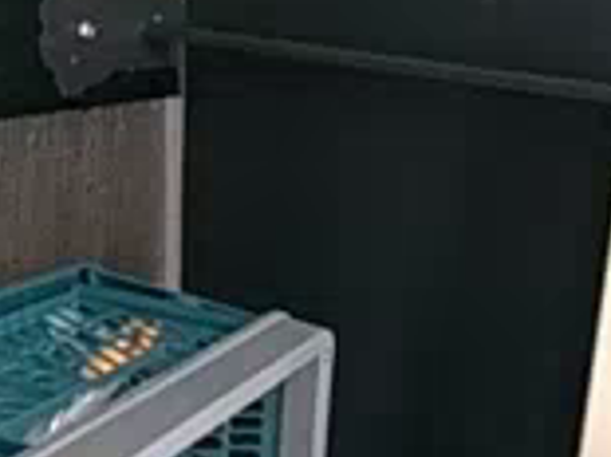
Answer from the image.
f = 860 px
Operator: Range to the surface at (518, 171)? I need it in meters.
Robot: around 0.436 meters
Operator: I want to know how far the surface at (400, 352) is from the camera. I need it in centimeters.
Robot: around 49.4 centimeters
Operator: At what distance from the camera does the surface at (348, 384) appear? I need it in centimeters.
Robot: around 51.3 centimeters
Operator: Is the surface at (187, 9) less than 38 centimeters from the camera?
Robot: no
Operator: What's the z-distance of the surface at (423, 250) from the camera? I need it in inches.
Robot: around 18.5 inches
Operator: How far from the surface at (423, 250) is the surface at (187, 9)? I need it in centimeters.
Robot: around 18.9 centimeters
